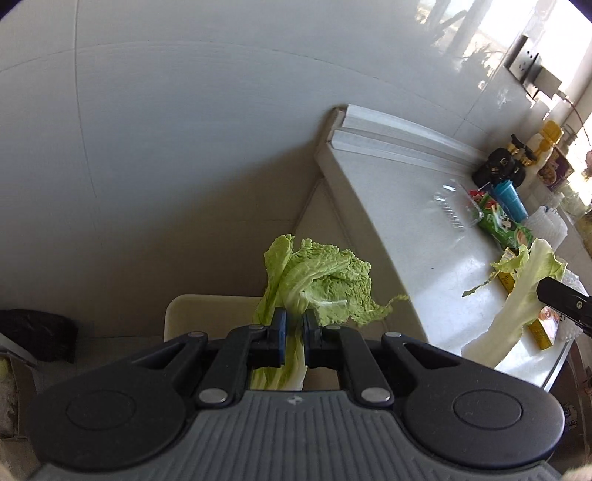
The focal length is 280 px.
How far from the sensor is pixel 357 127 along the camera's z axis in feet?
1.08

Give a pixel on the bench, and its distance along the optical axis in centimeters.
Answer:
[425,236], 30.3 centimeters

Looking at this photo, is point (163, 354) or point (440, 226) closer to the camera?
point (163, 354)

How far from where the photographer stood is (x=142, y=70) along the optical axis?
195mm

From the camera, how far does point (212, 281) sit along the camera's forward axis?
56.4cm

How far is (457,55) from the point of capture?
262 mm

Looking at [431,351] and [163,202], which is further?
[163,202]

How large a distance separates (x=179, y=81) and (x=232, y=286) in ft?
1.51

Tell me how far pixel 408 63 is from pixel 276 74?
17.4 centimetres

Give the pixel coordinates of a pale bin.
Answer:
[207, 311]

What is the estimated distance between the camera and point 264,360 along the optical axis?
0.09 metres

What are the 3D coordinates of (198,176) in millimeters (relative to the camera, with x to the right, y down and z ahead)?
(-133, -102, 336)

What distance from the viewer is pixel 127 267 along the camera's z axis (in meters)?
0.44

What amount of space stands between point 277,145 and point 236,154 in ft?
0.18

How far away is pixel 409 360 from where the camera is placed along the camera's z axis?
7.3cm

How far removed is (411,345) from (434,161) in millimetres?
447

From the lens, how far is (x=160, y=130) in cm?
26.2

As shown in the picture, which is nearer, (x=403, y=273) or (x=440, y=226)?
(x=403, y=273)

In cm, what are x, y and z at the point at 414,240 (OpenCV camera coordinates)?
(13.2, -1.4, 29.1)
